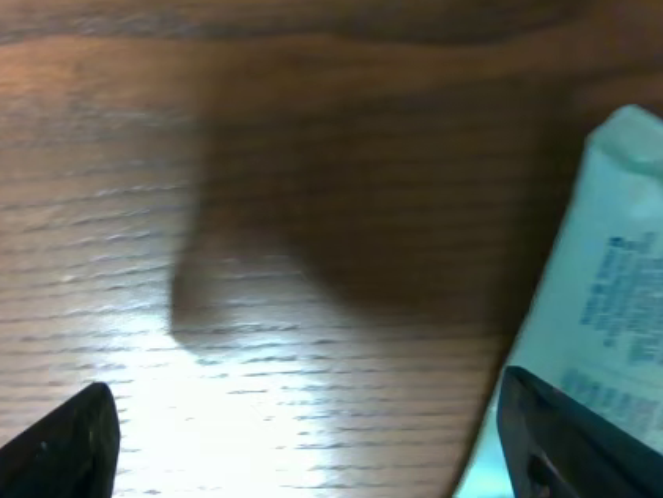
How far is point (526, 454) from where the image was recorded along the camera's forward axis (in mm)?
88

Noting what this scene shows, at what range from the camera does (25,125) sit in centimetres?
10.5

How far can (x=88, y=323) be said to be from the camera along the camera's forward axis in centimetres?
11.6

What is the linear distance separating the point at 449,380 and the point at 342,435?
0.094 ft

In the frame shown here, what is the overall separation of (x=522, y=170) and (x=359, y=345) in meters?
0.05

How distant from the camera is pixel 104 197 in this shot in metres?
0.11

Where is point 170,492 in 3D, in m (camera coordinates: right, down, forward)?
(-0.040, 0.061, 0.126)

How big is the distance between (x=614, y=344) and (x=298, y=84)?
8.5 cm

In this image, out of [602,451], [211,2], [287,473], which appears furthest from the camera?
[287,473]

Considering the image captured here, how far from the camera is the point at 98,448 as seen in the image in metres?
0.09

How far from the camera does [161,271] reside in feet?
0.37

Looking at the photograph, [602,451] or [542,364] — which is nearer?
[602,451]

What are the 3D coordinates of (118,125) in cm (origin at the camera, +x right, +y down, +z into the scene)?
(-4.6, -2.7, 10.6)

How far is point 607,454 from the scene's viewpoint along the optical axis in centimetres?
6.8

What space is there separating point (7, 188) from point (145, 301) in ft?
0.13

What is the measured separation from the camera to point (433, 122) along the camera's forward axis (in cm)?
10.8

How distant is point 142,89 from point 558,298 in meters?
0.10

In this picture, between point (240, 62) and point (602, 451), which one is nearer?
point (602, 451)

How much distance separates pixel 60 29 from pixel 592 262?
122mm

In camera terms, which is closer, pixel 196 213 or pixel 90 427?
pixel 90 427

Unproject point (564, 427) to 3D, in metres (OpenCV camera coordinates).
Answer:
(0.033, 0.026, 0.076)

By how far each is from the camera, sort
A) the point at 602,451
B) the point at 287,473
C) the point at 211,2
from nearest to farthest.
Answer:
the point at 602,451 < the point at 211,2 < the point at 287,473

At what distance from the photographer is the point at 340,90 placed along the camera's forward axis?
0.11 metres
